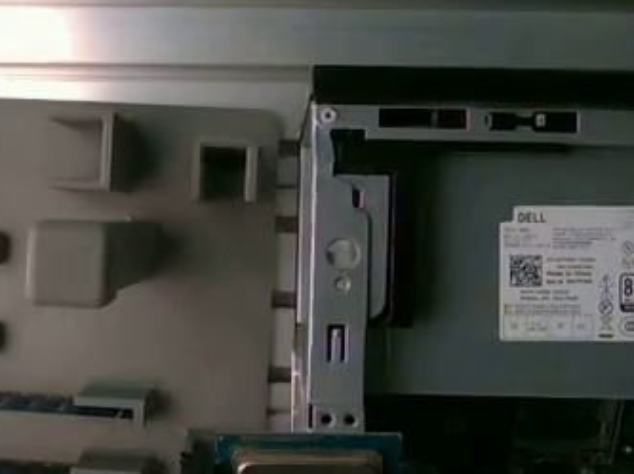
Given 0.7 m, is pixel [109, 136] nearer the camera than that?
Yes.

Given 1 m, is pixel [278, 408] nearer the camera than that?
Yes.

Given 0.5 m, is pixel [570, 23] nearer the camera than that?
Yes.

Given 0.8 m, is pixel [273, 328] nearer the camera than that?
Yes.

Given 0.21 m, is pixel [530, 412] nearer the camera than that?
No.

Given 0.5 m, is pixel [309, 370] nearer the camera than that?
Yes.

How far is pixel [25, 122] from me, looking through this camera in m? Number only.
0.385

